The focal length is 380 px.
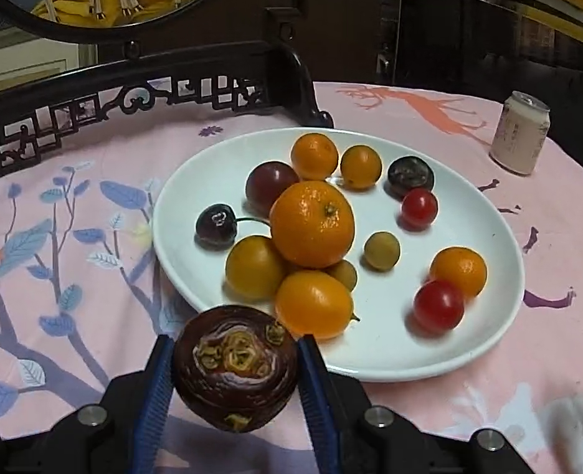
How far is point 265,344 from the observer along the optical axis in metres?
0.107

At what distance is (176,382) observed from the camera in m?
0.103

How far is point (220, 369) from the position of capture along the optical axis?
101mm

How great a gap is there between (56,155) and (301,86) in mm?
274

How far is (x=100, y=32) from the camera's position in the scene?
282 mm

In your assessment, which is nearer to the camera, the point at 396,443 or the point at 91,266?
the point at 396,443

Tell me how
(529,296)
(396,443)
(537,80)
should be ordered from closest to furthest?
(396,443) → (529,296) → (537,80)

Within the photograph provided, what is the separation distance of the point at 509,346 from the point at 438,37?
3.375 feet

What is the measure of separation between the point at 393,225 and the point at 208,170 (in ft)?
0.492

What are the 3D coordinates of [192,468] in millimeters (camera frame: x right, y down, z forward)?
(-41, 105, 146)

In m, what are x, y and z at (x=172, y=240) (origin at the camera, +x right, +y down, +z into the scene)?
(-0.072, 0.002, 0.224)

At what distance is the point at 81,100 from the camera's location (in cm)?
31.3

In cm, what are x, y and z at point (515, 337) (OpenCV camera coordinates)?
(15.6, 6.6, 22.4)

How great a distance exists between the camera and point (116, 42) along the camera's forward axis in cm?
29.8

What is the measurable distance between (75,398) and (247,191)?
0.590 ft

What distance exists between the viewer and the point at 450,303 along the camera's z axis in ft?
0.641

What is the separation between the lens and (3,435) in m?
0.134

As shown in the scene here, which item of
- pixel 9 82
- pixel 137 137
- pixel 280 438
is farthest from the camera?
pixel 9 82

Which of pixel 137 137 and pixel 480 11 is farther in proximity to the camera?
pixel 480 11

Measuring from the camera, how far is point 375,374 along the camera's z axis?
0.510 feet

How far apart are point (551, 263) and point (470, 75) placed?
0.987 meters

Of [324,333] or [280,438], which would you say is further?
[324,333]

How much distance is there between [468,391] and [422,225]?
132 mm
